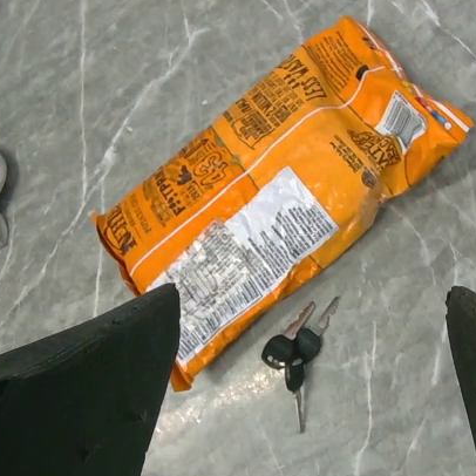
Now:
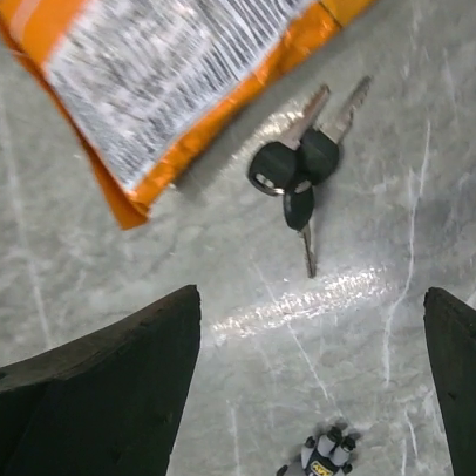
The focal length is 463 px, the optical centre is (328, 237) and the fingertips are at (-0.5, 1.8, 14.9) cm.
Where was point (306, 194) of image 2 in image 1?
[299, 367]
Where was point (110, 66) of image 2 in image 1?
[187, 288]
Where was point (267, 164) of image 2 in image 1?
[275, 349]
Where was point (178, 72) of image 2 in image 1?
[227, 292]
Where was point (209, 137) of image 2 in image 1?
[240, 331]
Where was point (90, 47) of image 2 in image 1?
[177, 278]
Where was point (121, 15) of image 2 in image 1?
[199, 262]
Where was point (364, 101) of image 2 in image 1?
[335, 311]
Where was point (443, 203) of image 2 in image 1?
[388, 373]
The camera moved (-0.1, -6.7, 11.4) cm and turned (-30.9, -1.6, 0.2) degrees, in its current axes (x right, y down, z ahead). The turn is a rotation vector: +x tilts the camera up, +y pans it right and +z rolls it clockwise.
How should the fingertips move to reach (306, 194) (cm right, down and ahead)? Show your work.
Match in image 1: (299, 367)
Lens distortion: small
Corrected for the turn = (299, 367) rotated by (30.9, 1.6, -0.2) degrees = (312, 111)
Shift in y = 111 - 194 = -83 px
Pixels from centre = 111 - 237 = -126 px
Depth = (focal length · move down - pixels from centre · move ahead) / shift = (463 · (-6.7) - (-126) · 11.4) / (-83) = (-3102.1 - (-1436.4)) / (-83) = -1665.7 / (-83) = 20.1 cm
Right of the camera = (x - centre x) · depth / focal length = (306 - 328) · 20.1 / 463 = -1.0 cm
Down from the camera = (y - centre y) · depth / focal length = (194 - 237) · 20.1 / 463 = -1.9 cm
From the fingertips = (right, down, depth) - fingertips = (-1.0, -1.9, 20.1) - (-0.5, 1.8, 14.9) = (-0.5, -3.7, 5.2) cm
If I closed now, would that point be between the fingertips? no
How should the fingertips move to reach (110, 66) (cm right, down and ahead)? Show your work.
Match in image 1: (187, 288)
Lens distortion: small
Corrected for the turn = (187, 288) rotated by (30.9, 1.6, -0.2) degrees = (189, 26)
Shift in x = 189 - 110 = 79 px
Pixels from centre = 189 - 328 = -139 px
Depth = (focal length · move right - pixels from centre · move ahead) / shift = (463 · (-0.1) - (-139) · 11.4) / 79 = (-46.3 - (-1584.6)) / 79 = 1538.3 / 79 = 19.5 cm
Right of the camera ≈ -9.2 cm
Down from the camera ≈ -7.3 cm
From the fingertips = (right, down, depth) - fingertips = (-9.2, -7.3, 19.5) - (-0.5, 1.8, 14.9) = (-8.7, -9.1, 4.6) cm
If I closed now, would that point be between the fingertips? no
